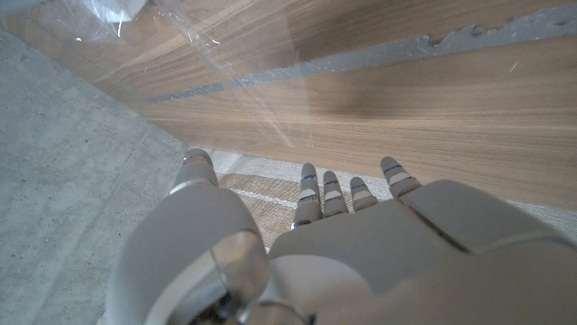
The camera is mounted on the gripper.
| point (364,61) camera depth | 7 inches |
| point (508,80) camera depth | 6 inches |
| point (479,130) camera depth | 8 inches |
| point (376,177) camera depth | 15 inches |
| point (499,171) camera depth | 9 inches |
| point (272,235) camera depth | 17 inches |
